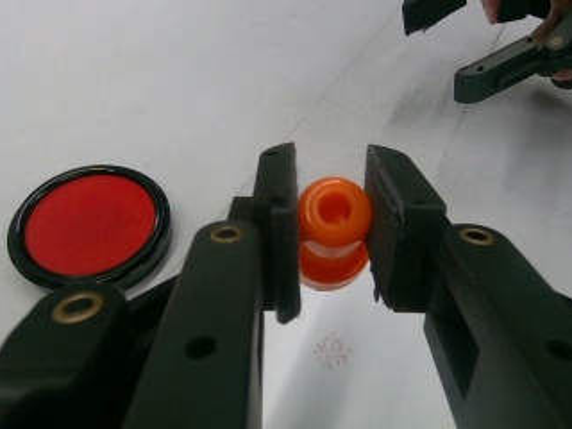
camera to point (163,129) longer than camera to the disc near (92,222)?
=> Yes
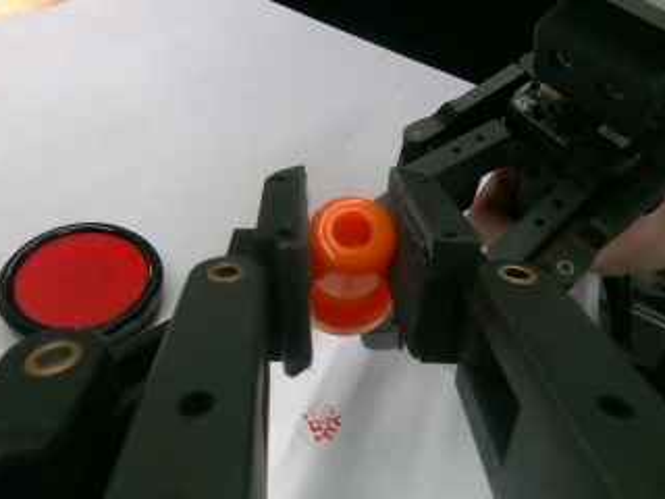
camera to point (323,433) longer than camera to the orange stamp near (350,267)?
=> Yes
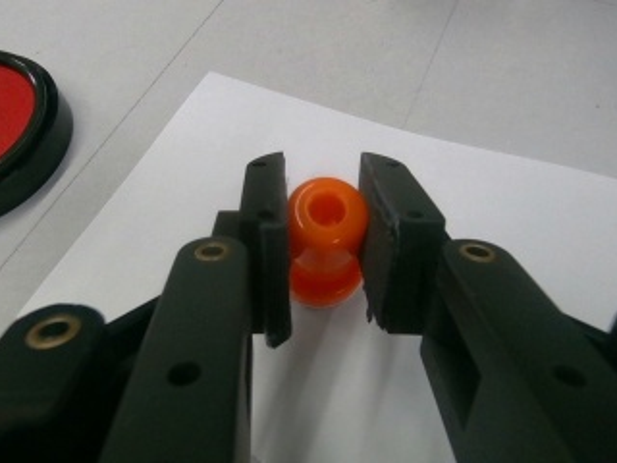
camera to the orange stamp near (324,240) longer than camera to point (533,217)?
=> No
